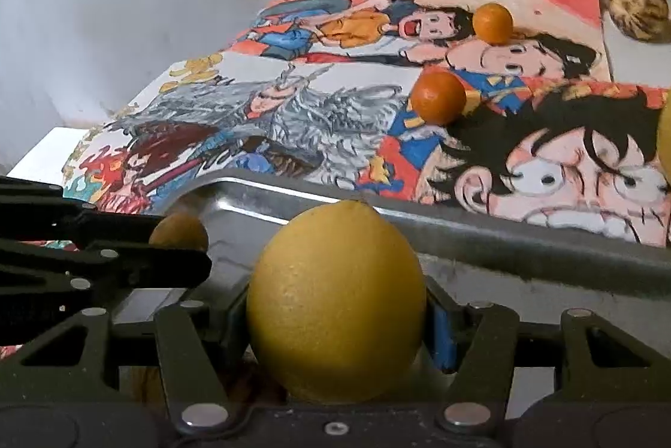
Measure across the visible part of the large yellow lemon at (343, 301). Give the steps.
Physical span ≈ 4.7 cm
Edges: (246, 301), (426, 301)
Span in the image = 426 − 246 = 180 px
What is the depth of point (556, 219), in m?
0.190
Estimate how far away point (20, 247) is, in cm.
12.5
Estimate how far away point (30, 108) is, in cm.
118.9
